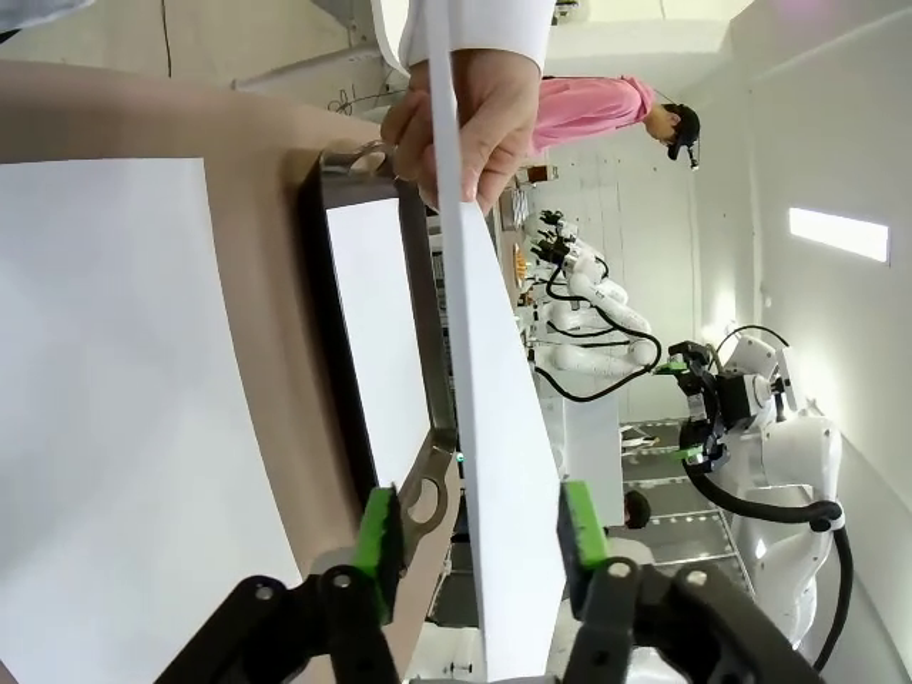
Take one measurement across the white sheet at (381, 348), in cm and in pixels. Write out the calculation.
Actual size ~ 29.6 cm
Opposite edges: (361, 204), (401, 483)
Size in pixels = sqrt((401 - 361)**2 + (483 - 204)**2) = 282 px
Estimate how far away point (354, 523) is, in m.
0.433
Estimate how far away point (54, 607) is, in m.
0.138
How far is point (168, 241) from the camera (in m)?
0.231
